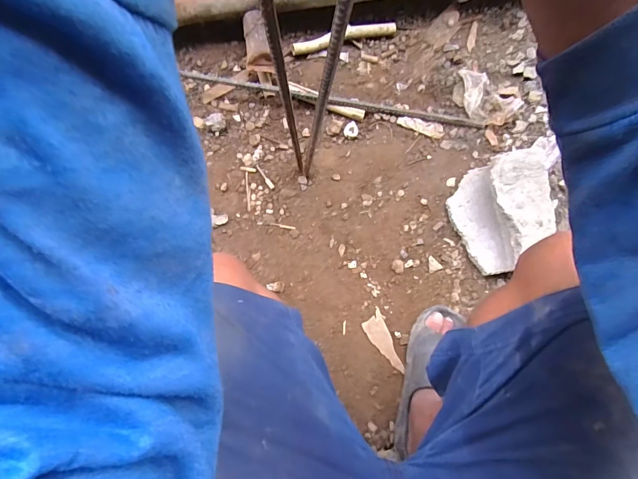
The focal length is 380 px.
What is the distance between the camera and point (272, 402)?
1.275ft

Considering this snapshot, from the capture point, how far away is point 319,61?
0.79 m

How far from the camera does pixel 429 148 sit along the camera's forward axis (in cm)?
75.9

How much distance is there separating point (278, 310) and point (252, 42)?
557mm

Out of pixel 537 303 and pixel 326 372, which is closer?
pixel 537 303

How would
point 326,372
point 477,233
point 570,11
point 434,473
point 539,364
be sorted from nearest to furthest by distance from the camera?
point 570,11 < point 539,364 < point 434,473 < point 326,372 < point 477,233

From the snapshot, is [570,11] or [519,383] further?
[519,383]

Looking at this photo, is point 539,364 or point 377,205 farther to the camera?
point 377,205

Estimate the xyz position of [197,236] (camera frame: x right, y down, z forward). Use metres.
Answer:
(-0.043, -0.001, 0.136)

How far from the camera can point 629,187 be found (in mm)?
164

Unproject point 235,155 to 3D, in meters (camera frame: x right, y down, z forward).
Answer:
(-0.166, -0.167, 0.751)

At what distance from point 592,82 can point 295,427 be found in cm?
35.7

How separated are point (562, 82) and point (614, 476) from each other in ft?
0.97

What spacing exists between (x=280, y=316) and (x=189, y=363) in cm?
32.7

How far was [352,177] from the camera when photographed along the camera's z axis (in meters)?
0.74

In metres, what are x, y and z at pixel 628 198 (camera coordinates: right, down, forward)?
(0.132, -0.018, 0.168)

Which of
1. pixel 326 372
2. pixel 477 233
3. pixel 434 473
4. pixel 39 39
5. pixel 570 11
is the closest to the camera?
pixel 39 39

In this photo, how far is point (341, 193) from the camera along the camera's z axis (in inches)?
29.06

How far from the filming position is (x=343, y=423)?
0.41 metres

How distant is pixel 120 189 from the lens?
10.3 centimetres

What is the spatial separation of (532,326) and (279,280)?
477 mm

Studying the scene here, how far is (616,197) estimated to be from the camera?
0.562 ft

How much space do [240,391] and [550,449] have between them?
26.6 cm
